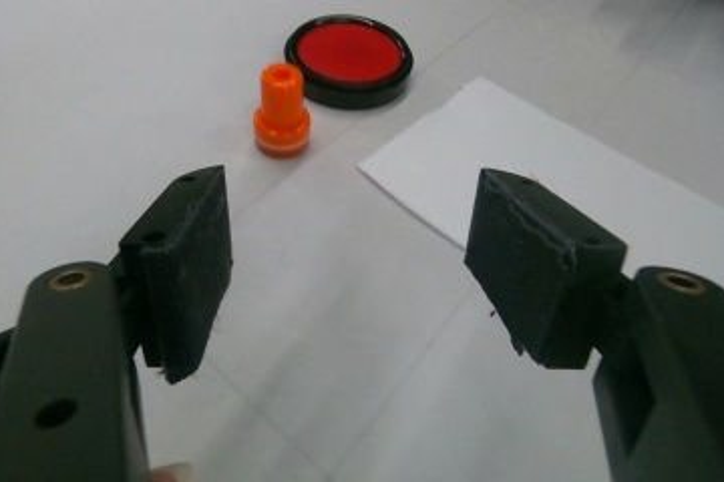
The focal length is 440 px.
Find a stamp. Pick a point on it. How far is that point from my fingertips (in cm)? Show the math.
Where the fingertips would meet: pixel (341, 222), depth ≈ 10.8 cm
Stamp: pixel (282, 111), depth ≈ 18.7 cm
Forward = object depth − fingertip depth = 18.7 − 10.8 = 7.9 cm
Right of the fingertips ≈ -2.2 cm
Down from the fingertips ≈ -5.1 cm
Distance = √(forward² + right² + down²) = √(7.9² + (-2.2)² + (-5.1)²) = 9.7 cm
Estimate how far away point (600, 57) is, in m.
0.27
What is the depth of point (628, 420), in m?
0.07
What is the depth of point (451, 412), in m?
0.14
